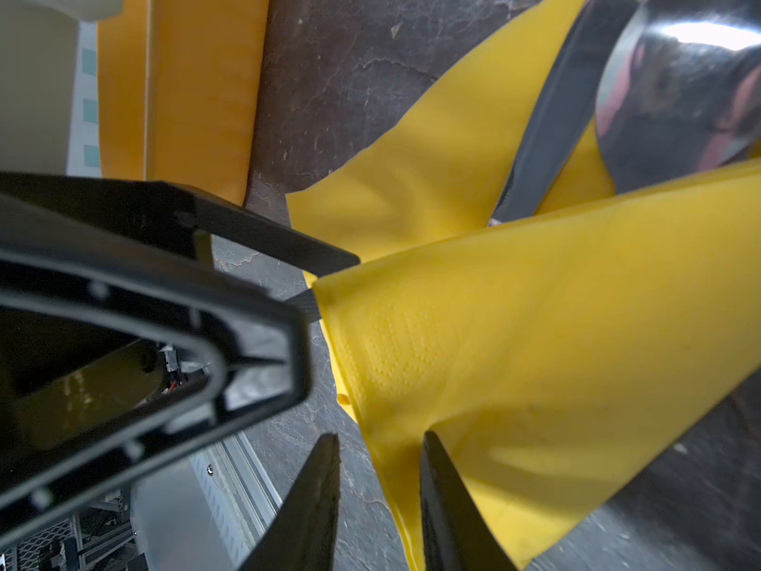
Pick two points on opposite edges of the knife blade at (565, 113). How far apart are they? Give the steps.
Physical span ≈ 1.6 cm
Opposite edges: (536, 101), (588, 123)
Span in pixels = √((588 − 536)² + (123 − 101)²) = 56 px
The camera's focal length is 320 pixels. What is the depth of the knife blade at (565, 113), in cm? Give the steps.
Depth = focal length × physical span ÷ span in pixels = 320 × 1.6 ÷ 56 = 9.1 cm
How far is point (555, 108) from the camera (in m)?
0.097
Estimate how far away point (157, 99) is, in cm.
17.6
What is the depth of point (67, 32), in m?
0.088
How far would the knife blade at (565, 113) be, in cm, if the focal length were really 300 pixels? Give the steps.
Depth = focal length × physical span ÷ span in pixels = 300 × 1.6 ÷ 56 = 8.6 cm
